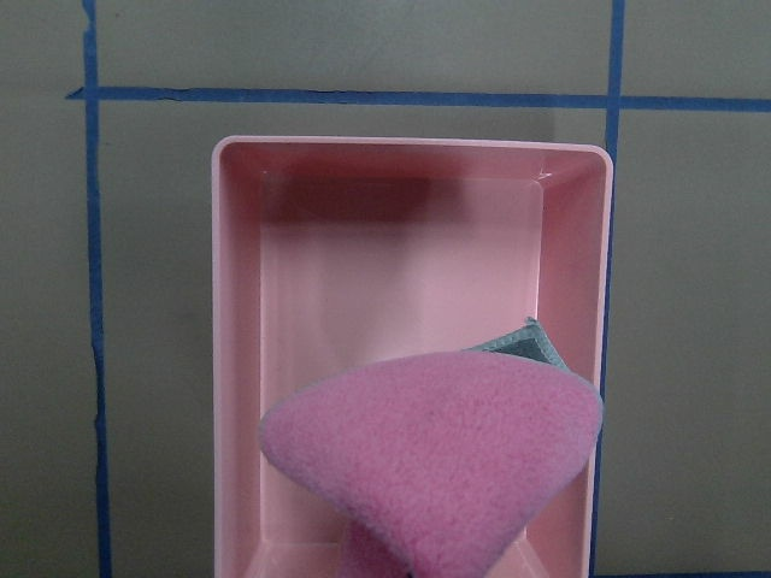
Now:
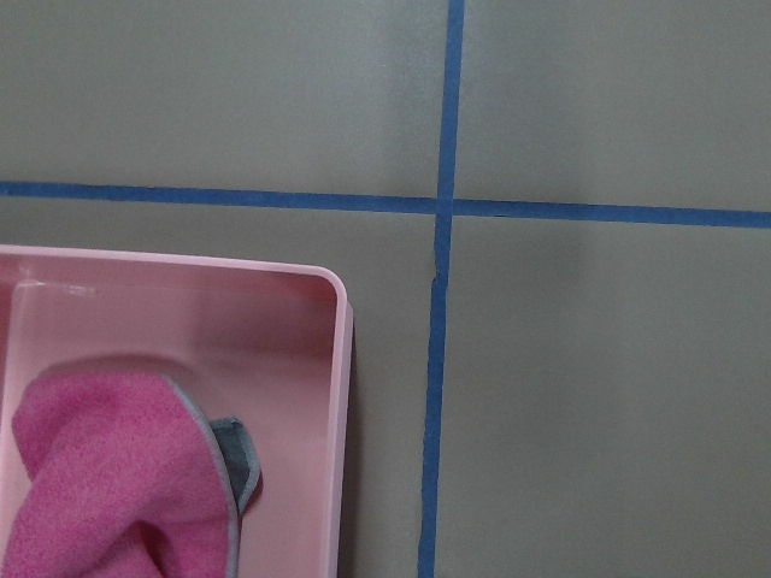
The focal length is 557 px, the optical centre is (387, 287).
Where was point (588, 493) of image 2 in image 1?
[716, 317]
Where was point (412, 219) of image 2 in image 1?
[588, 113]
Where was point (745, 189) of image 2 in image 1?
out of view
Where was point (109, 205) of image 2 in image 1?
[334, 107]
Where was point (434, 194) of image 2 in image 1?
[605, 91]
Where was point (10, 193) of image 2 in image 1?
[243, 98]
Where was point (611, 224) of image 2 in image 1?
[739, 113]
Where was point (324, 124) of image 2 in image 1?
[515, 33]
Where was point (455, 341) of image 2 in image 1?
[622, 209]
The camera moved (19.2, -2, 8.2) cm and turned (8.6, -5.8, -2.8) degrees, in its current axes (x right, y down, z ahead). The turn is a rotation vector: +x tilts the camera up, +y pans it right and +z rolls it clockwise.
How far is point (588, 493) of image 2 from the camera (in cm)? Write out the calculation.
Same point in image 1: (716, 317)
Lens distortion: small
With the camera's turn undone = (716, 317) rotated by (-8.6, 5.8, 2.8) degrees = (802, 427)
Parallax in x = 802 − 588 = 214 px
Pixels from centre = 802 − 387 = 415 px
Depth = (focal length × move right − pixels from centre × move ahead) / parallax = (557 × 19.2 − 415 × 8.2) / 214 = (10694.4 − 3403) / 214 = 7291.4 / 214 = 34.1 cm
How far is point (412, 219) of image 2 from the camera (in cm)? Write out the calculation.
Same point in image 1: (588, 113)
Lens distortion: small
With the camera's turn undone = (588, 113) rotated by (-8.6, 5.8, 2.8) degrees = (653, 207)
Parallax in x = 653 − 412 = 241 px
Pixels from centre = 653 − 387 = 266 px
Depth = (focal length × move right − pixels from centre × move ahead) / parallax = (557 × 19.2 − 266 × 8.2) / 241 = (10694.4 − 2181.2) / 241 = 8513.2 / 241 = 35.3 cm
